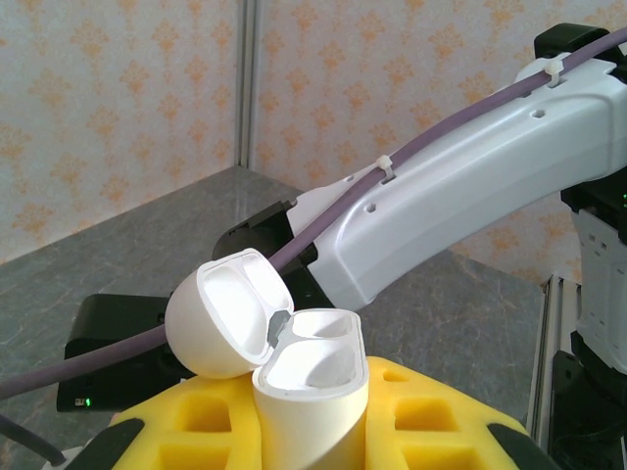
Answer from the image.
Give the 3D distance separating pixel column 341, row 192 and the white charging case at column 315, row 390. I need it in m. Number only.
0.161
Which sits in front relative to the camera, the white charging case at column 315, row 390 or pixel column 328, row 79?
white charging case at column 315, row 390
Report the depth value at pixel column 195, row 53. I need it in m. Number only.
0.746
